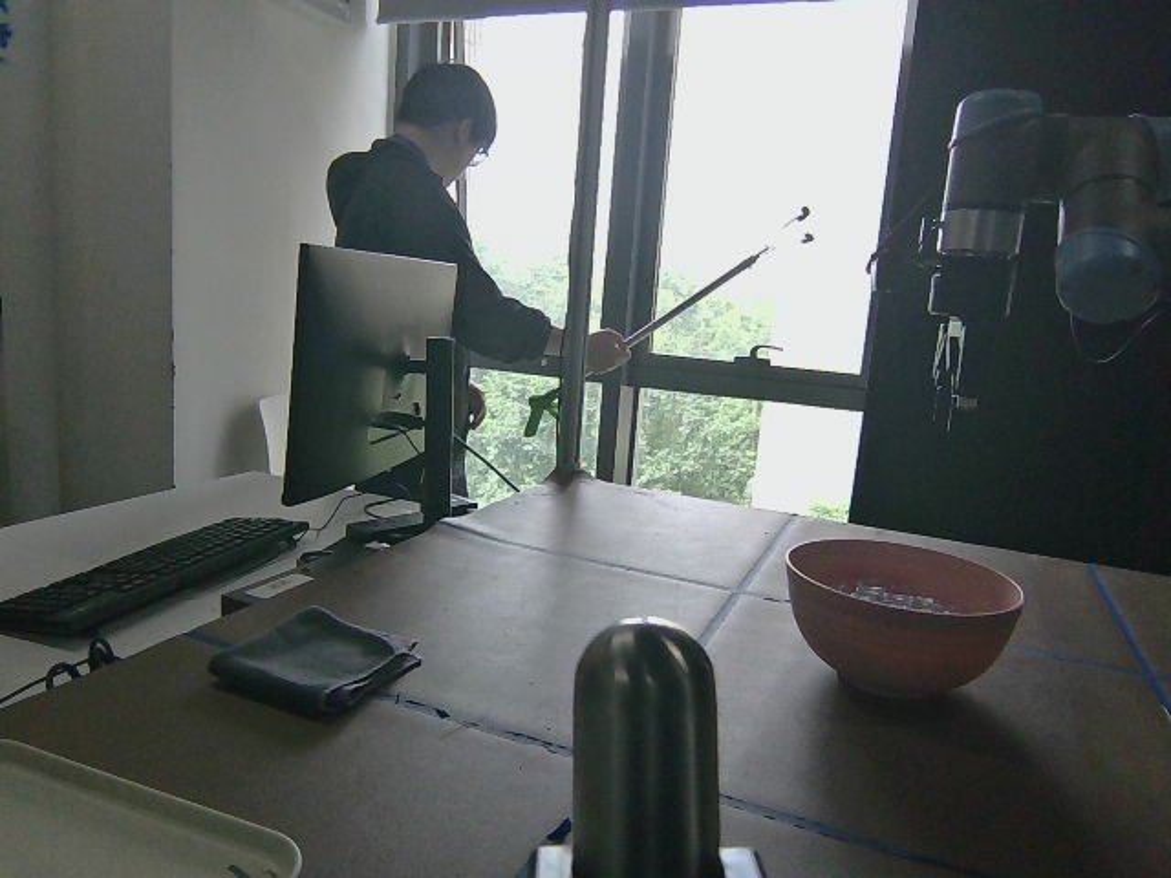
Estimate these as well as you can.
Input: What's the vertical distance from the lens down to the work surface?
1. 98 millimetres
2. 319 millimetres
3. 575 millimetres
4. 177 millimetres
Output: 2
